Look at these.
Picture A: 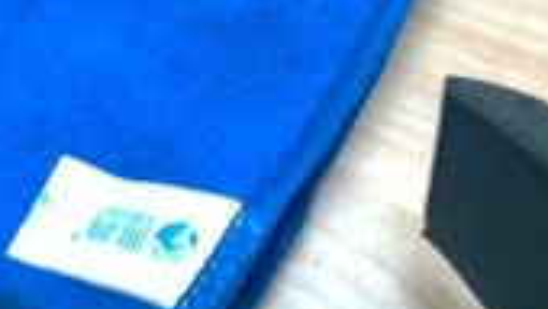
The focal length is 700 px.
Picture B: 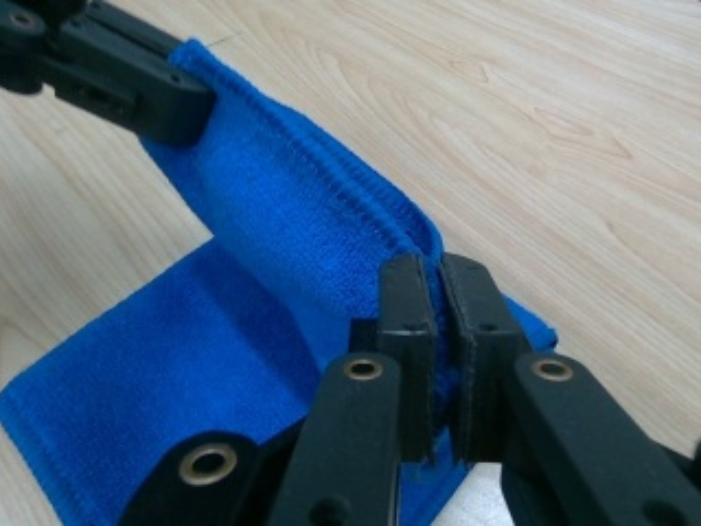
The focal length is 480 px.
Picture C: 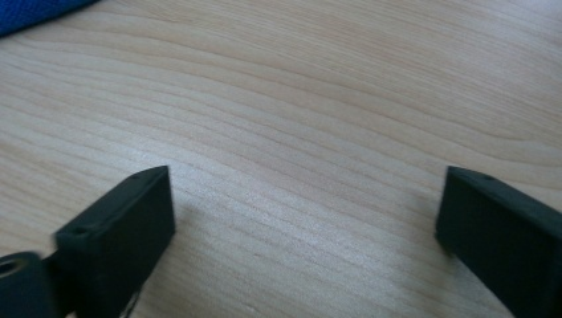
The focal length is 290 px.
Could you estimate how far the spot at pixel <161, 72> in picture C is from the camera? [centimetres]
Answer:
~13.0 centimeters
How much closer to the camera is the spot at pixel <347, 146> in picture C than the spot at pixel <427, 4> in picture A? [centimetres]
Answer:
3.6 centimeters
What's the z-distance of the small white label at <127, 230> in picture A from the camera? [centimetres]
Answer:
~12.4 centimeters
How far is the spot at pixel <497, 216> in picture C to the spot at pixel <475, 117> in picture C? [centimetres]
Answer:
~7.1 centimeters
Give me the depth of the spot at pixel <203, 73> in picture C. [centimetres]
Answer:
~12.9 centimeters
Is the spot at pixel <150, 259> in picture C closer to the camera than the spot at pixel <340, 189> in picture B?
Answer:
yes
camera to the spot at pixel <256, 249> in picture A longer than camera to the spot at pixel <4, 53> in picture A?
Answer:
no
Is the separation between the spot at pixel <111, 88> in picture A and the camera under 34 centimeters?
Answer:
yes
